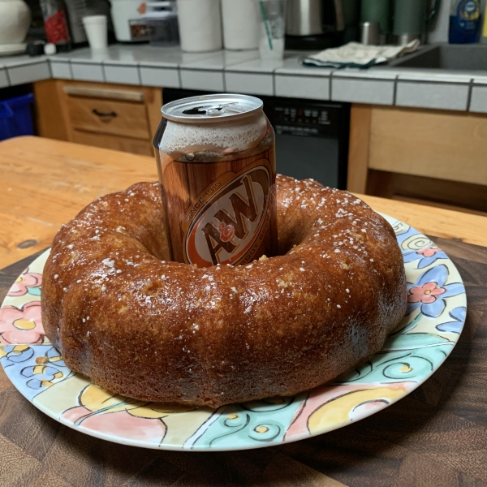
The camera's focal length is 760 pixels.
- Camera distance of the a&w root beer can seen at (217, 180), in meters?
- Approximately 0.434 m.
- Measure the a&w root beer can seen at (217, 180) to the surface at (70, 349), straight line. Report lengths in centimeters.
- Looks like 12.8 cm.
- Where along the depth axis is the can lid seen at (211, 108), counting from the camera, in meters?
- 0.441 m.
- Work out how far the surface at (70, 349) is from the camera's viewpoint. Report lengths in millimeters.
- I'd estimate 438 mm.
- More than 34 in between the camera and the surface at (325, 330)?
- Nope.
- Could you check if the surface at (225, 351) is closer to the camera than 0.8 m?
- Yep.
